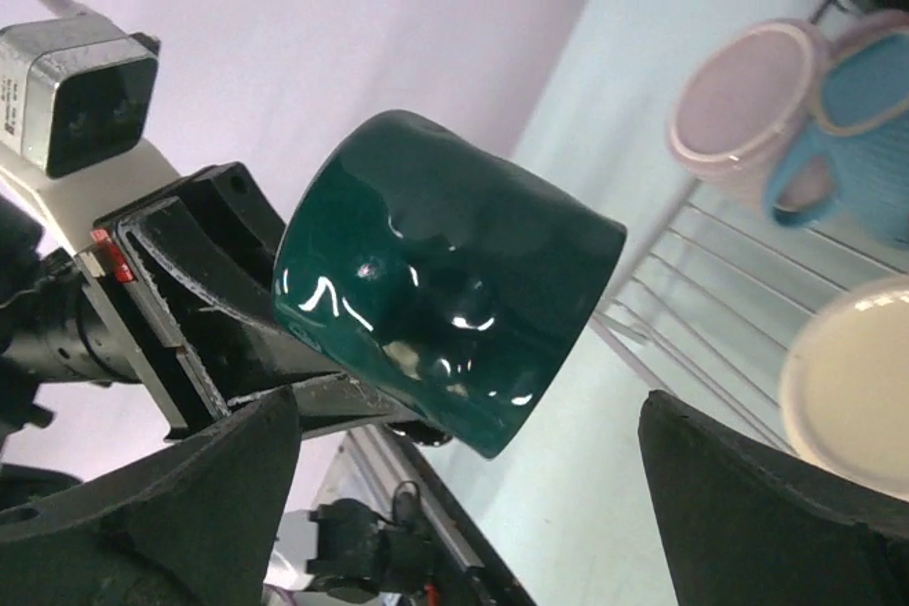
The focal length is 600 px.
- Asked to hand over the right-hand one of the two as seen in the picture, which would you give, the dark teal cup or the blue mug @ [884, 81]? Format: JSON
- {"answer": "the blue mug"}
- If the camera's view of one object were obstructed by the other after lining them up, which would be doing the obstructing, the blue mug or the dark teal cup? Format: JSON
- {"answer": "the dark teal cup"}
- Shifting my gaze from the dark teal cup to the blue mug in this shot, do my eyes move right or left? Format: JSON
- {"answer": "right"}
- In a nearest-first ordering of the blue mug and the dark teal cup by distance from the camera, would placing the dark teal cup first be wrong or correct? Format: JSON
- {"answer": "correct"}
